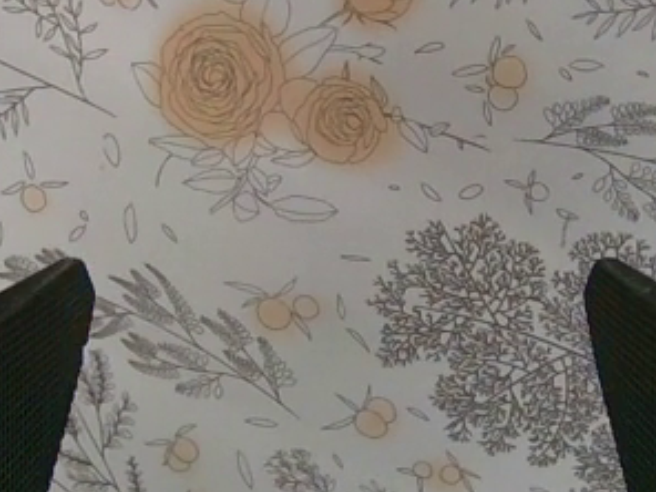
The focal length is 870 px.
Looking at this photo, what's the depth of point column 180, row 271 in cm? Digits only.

28.8

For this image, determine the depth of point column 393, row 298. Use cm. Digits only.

27.7

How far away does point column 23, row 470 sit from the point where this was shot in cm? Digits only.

12.2

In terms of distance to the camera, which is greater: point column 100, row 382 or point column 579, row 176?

point column 100, row 382

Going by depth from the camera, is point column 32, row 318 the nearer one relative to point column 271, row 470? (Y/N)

Y

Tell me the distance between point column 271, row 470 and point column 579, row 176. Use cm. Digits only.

14.1

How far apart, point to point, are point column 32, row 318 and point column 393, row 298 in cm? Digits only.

16.6

